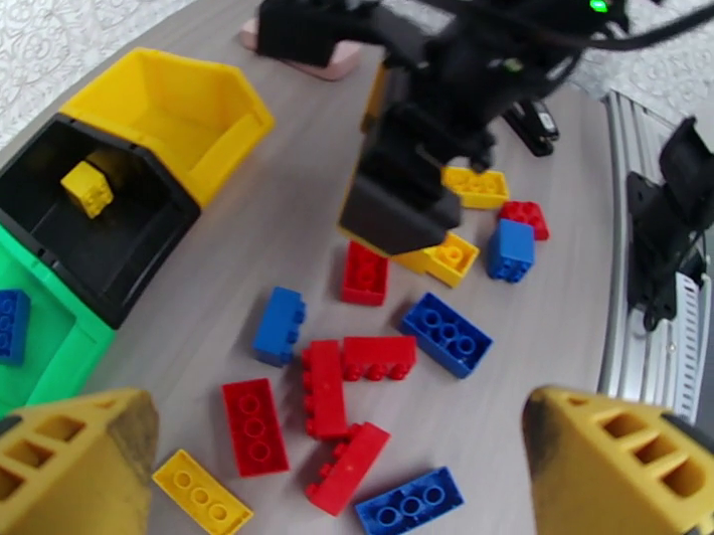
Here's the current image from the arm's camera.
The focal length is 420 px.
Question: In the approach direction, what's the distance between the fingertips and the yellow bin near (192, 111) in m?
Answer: Only counting the approach direction, the yellow bin near (192, 111) is forward of the fingertip plane by 0.370 metres.

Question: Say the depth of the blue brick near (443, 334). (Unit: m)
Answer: Measured from the camera, the blue brick near (443, 334) is 0.292 metres away.

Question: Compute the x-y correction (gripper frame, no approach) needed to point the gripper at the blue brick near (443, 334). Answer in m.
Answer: The sideways and vertical offset from the gripper's axis to the blue brick near (443, 334) is 0.081 metres to the right and 0.126 metres down.

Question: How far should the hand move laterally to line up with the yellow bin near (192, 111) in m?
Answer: The left/right displacement of the yellow bin near (192, 111) relative to the tool tip is 0.149 metres to the left.

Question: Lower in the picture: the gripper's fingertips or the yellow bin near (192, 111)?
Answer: The gripper's fingertips are lower in the picture.

